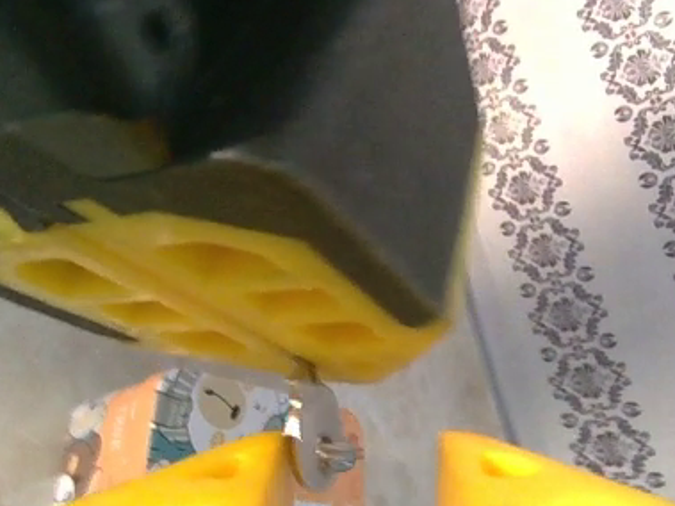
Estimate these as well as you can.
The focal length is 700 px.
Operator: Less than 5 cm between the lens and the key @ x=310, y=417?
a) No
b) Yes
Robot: a)
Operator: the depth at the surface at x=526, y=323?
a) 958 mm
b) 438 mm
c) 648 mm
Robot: c)
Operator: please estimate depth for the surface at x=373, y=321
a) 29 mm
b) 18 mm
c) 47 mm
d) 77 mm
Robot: d)
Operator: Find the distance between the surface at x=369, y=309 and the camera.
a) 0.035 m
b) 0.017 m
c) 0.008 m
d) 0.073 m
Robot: d)
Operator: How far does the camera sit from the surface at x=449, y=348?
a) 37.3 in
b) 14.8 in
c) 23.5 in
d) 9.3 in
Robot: c)
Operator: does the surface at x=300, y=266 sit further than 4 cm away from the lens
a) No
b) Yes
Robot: b)
